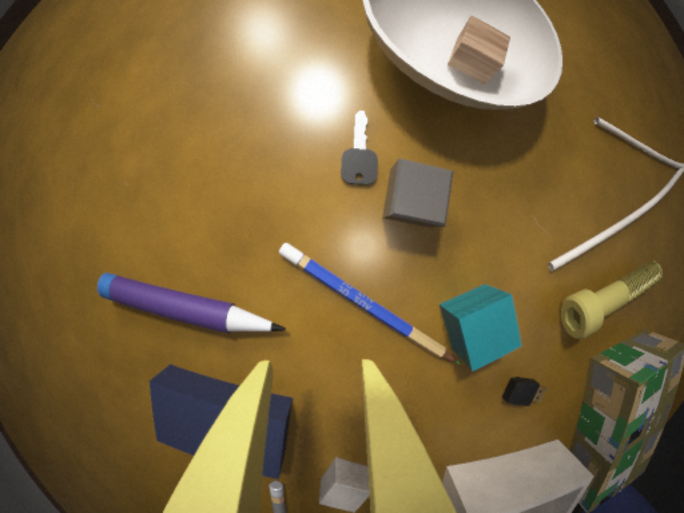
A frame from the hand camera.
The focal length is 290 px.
1. Q: distance between the key at x=360, y=156 and the cube at x=418, y=194?
1.7 inches
2. Of the marker at x=182, y=306 and the spot at x=428, y=406, which sits deeper in the scene?
The spot at x=428, y=406
3. What's the distance from my viewpoint to the key at x=360, y=156?
6.1 inches
